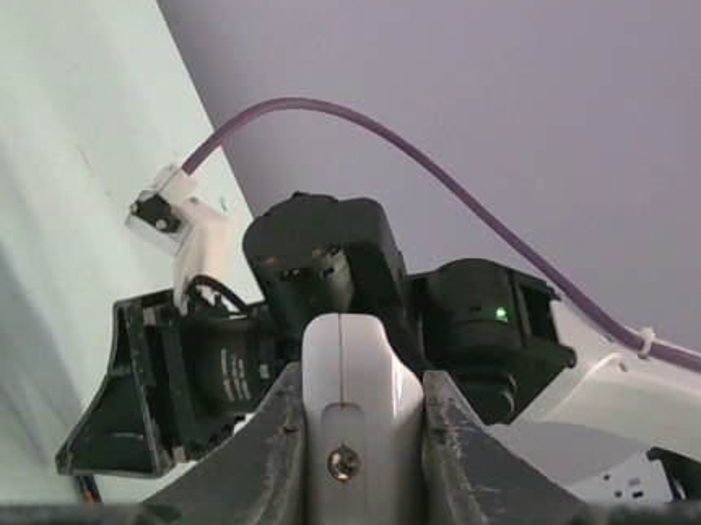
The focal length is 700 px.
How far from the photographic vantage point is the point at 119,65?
2.160 feet

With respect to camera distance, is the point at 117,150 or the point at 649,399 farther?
the point at 117,150

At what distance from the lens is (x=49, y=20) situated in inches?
22.90

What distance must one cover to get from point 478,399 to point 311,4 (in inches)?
22.55

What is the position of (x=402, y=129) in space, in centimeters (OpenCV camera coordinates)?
(6.0, -15.1, 80.1)

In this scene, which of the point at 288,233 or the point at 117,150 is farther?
the point at 117,150

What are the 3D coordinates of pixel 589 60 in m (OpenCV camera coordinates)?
(0.254, -0.213, 0.739)

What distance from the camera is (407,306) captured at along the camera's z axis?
13.92 inches

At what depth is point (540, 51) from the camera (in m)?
0.748

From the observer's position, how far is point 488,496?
0.260 ft

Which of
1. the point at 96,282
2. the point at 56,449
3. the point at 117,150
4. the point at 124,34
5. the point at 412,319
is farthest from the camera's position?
the point at 124,34

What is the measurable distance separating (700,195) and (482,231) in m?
0.239

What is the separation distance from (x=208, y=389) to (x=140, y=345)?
0.143 feet

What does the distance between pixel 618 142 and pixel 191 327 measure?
0.554 metres

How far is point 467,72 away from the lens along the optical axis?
2.525 feet

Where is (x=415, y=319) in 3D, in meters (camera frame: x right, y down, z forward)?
(0.035, 0.030, 0.370)

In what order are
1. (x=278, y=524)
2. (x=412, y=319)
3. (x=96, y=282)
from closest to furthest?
(x=278, y=524), (x=412, y=319), (x=96, y=282)

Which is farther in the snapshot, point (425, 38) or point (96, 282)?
point (425, 38)

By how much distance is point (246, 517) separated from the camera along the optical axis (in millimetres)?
73

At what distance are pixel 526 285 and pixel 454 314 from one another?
0.171 feet

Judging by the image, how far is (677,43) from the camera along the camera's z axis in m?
0.716

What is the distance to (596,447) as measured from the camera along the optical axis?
2.771 ft
